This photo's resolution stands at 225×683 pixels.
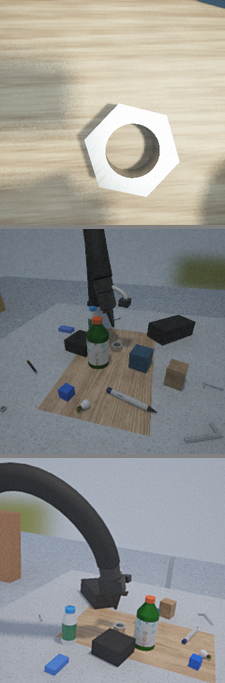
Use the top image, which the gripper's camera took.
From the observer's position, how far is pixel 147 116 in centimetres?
14.3

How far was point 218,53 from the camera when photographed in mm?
165

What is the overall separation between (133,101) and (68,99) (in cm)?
3.2

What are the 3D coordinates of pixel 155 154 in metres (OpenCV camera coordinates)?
(0.021, 0.021, 0.153)

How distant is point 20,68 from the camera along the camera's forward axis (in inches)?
6.34

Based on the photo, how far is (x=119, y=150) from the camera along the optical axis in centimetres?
16.3

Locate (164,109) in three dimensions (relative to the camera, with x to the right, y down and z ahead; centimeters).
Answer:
(2.7, -0.2, 16.4)

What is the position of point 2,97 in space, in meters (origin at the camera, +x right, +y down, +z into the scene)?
(-0.053, -0.007, 0.161)

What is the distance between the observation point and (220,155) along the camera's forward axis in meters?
0.165

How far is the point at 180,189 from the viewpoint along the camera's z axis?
0.164m

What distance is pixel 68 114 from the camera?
162 mm

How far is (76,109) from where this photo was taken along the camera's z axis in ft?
0.532

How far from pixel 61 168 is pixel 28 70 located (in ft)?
0.165

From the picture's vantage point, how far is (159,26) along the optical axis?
16.4 centimetres
